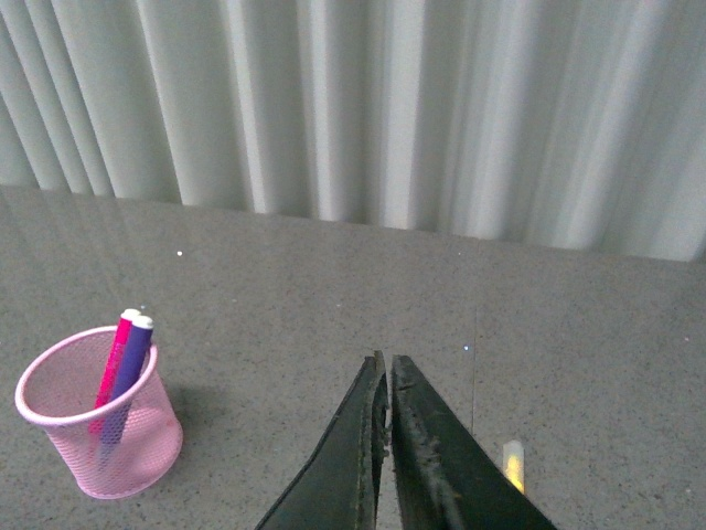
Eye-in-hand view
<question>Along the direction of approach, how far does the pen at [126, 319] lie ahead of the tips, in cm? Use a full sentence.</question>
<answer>In the gripper's forward direction, the gap from the tips to the pen at [126, 319] measures 17.6 cm.</answer>
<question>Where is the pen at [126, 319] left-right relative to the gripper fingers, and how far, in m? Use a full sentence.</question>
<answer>The side offset from the fingertips to the pen at [126, 319] works out to 0.170 m left.</answer>
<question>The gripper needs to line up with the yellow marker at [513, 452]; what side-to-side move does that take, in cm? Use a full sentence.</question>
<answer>The arm's lateral step to align the jaws with the yellow marker at [513, 452] is 11.8 cm right.</answer>
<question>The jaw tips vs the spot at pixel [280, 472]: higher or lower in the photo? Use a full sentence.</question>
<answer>In the photo, the jaw tips appear higher than the spot at pixel [280, 472].</answer>
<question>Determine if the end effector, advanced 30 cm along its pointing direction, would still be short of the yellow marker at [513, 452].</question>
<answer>no</answer>
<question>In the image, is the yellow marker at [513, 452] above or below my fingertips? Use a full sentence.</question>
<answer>In the image, the yellow marker at [513, 452] is below the fingertips.</answer>
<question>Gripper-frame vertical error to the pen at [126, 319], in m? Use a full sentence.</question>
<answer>The gripper's vertical error to the pen at [126, 319], expressed in its own frame, is 0.117 m down.</answer>
